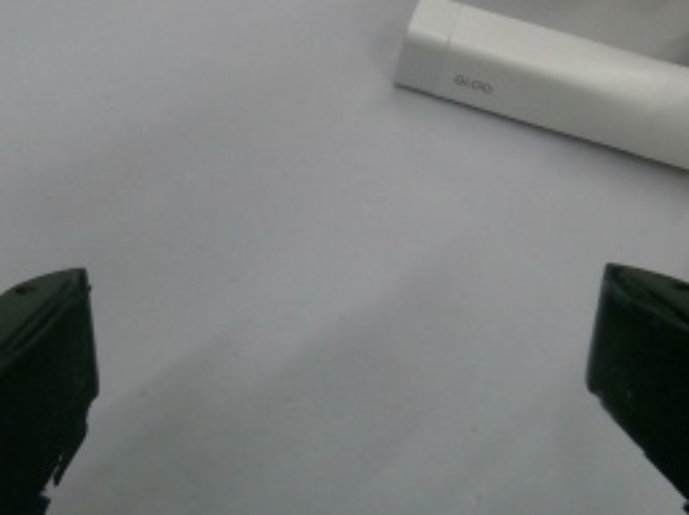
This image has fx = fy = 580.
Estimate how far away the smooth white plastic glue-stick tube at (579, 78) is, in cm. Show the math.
True span ≈ 2.4 cm
Endpoints: (565, 133), (590, 42)
Span in pixels = √((590 - 565)² + (133 - 42)²) = 94 px
Distance from the camera = focal length × true span / span in pixels = 580 × 2.4 / 94 = 14.8 cm
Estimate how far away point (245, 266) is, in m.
0.142
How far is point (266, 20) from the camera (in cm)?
18.3
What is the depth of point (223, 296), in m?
0.138
